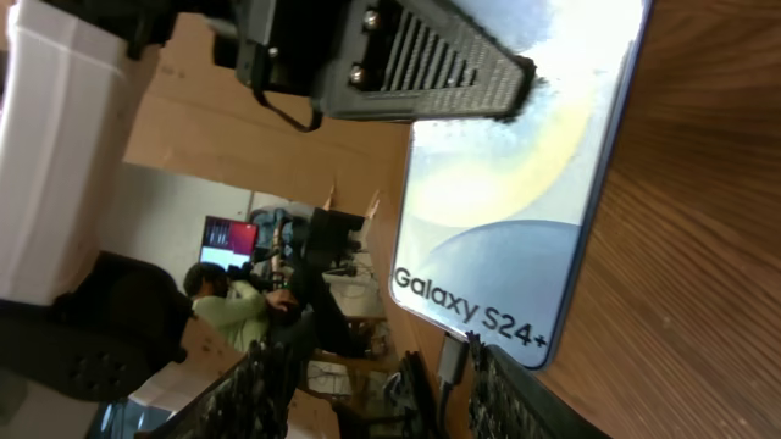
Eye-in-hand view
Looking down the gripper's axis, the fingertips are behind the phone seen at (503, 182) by 6.5 cm.
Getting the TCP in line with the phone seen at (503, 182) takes 4.2 cm to the right and 2.3 cm up.
